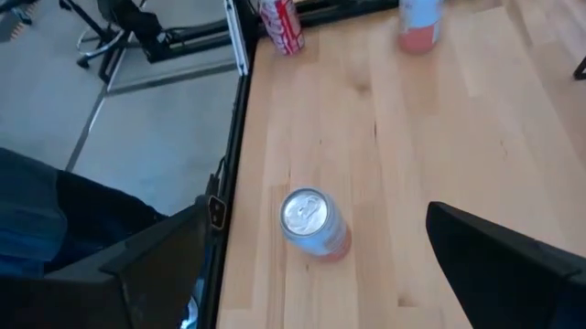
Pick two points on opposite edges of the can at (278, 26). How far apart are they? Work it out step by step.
Real size ≈ 6.2 cm
Edges: (267, 30), (298, 20)
Size in the image = √((298 - 267)² + (30 - 20)²) = 33 px
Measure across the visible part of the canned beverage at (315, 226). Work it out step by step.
Real size ≈ 5.9 cm
Edges: (301, 248), (333, 200)
Size in the image = √((333 - 301)² + (248 - 200)²) = 58 px
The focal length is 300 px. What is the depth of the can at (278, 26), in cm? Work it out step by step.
Depth = focal length × real size / size in the image = 300 × 6.2 / 33 = 56.4 cm
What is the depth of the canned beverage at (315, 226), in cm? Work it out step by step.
Depth = focal length × real size / size in the image = 300 × 5.9 / 58 = 30.5 cm
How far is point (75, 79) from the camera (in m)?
2.47
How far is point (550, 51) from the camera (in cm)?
44.6
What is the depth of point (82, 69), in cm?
251.5
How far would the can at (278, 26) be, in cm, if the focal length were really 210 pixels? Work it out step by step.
Depth = focal length × real size / size in the image = 210 × 6.2 / 33 = 39.5 cm
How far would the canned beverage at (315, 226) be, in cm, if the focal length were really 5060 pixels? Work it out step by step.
Depth = focal length × real size / size in the image = 5060 × 5.9 / 58 = 514.7 cm
